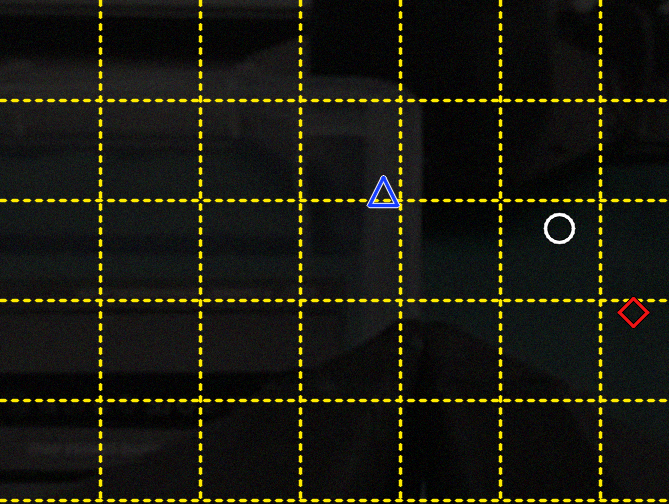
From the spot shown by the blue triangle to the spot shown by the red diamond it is 23.5 cm.
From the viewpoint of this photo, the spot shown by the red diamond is 67.5 cm away.
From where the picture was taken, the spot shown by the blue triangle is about 47.4 cm away.
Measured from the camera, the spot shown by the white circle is 73.4 cm away.
